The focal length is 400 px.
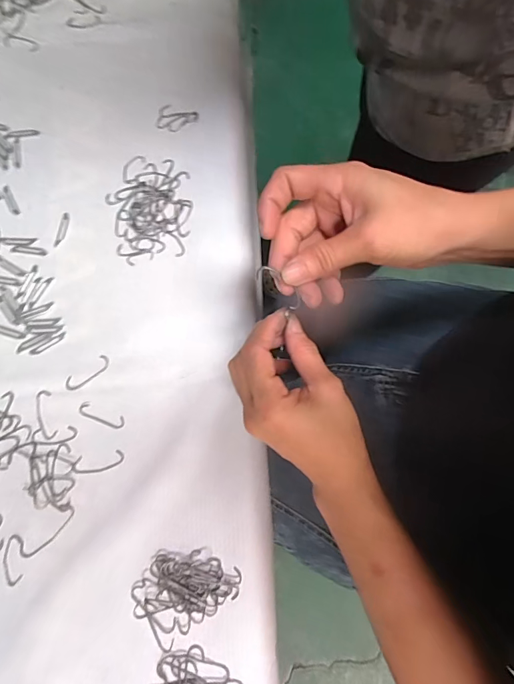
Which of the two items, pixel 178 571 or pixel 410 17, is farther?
pixel 410 17

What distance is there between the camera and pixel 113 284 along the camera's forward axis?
35.7 cm

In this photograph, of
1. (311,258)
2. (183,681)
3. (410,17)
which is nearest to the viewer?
(311,258)

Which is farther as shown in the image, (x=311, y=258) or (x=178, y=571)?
(x=178, y=571)

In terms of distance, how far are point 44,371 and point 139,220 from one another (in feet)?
0.522

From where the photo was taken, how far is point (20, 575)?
0.305 meters

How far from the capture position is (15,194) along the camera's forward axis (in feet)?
1.235

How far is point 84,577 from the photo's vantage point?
0.997 ft

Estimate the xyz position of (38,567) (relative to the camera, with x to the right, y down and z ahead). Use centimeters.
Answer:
(-16.9, 17.4, 30.6)

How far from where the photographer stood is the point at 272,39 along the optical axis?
1.472 metres

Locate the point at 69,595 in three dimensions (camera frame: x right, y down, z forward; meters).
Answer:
(-0.142, 0.193, 0.302)

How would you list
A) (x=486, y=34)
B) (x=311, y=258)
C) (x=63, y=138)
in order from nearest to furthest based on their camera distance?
1. (x=311, y=258)
2. (x=486, y=34)
3. (x=63, y=138)

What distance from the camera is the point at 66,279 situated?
356mm

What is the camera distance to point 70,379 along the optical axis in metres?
0.340

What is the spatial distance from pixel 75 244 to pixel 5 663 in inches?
13.17

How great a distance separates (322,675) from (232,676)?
2.942 ft

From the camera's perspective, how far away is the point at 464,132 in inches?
15.98

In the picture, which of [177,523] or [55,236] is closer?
[177,523]

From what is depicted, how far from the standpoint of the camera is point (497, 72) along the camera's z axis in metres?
0.345

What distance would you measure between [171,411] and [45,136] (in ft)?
0.984

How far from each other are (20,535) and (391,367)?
34.2cm

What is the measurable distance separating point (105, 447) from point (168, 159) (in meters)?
0.272

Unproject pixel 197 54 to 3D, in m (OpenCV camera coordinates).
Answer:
(-0.062, -0.298, 0.411)
